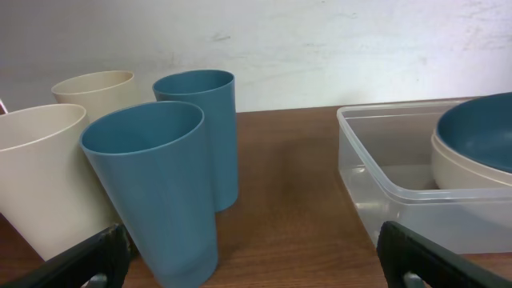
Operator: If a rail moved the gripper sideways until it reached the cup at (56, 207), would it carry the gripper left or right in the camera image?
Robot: left
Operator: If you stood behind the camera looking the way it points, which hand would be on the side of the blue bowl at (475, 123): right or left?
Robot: right
